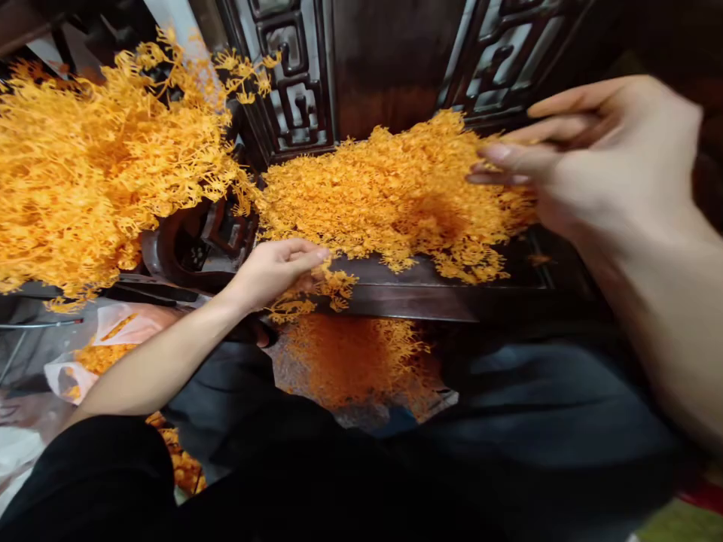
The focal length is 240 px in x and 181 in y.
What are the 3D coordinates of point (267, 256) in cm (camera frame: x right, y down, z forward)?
(-9.3, -2.0, 22.5)

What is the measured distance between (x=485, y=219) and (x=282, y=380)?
2.325 ft

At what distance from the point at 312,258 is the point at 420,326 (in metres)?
0.470

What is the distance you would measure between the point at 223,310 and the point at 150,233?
0.164 metres

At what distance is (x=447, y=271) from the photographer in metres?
0.478

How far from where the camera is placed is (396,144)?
0.484m

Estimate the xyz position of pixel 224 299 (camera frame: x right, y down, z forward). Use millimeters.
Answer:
(-130, 38, 202)

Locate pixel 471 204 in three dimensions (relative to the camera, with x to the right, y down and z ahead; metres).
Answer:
(0.162, -0.141, 0.471)

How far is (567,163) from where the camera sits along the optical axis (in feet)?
0.693

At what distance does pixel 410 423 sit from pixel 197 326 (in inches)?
24.01

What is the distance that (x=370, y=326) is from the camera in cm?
56.9

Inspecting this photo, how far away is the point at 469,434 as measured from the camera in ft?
1.138

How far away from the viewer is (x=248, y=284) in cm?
20.9

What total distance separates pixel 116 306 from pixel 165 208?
0.542m

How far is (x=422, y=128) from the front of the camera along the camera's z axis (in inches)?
19.59

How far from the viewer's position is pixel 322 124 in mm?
501

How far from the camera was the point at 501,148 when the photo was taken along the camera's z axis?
24.5cm
